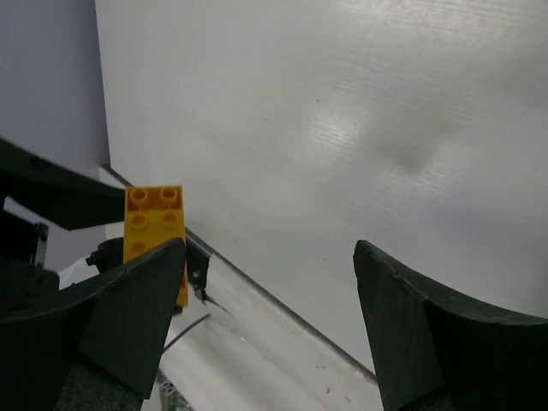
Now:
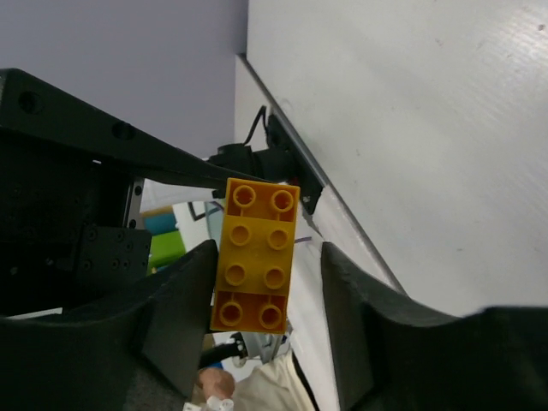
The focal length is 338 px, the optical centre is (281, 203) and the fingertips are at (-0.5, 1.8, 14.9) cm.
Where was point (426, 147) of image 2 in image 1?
[280, 191]
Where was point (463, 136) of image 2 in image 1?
[301, 176]
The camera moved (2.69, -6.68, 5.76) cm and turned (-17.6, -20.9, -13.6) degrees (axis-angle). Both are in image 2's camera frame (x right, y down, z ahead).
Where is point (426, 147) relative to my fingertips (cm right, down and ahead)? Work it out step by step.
Same point in image 1: (280, 191)
Lens distortion: small
Corrected for the turn = (280, 191) rotated by (17.6, 20.9, 13.6) degrees = (430, 94)
Shift in y = 94 - 147 = -53 px
Pixels from centre = 94 - 203 = -109 px
Depth = (focal length × move down - pixels from centre × move ahead) / shift = (338 × (-6.68) - (-109) × 5.76) / (-53) = (-2257.84 - (-627.84)) / (-53) = -1630 / (-53) = 30.8 cm
Right of the camera ≈ 13.4 cm
Down from the camera ≈ -5.2 cm
Offset = (right, down, depth) - fingertips = (13.4, -5.2, 30.8) - (-0.5, 1.8, 14.9) = (13.9, -7.0, 15.9) cm
Between the fingers? no
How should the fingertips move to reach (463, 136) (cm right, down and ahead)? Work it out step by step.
Same point in image 1: (301, 176)
Lens distortion: small
Corrected for the turn = (301, 176) rotated by (17.6, 20.9, 13.6) degrees = (462, 80)
Shift in y = 80 - 136 = -56 px
Pixels from centre = 80 - 203 = -123 px
Depth = (focal length × move down - pixels from centre × move ahead) / shift = (338 × (-6.68) - (-123) × 5.76) / (-56) = (-2257.84 - (-708.48)) / (-56) = -1549.36 / (-56) = 27.7 cm
Right of the camera ≈ 15.2 cm
Down from the camera ≈ -5.6 cm
Offset = (right, down, depth) - fingertips = (15.2, -5.6, 27.7) - (-0.5, 1.8, 14.9) = (15.7, -7.4, 12.8) cm
Between the fingers? no
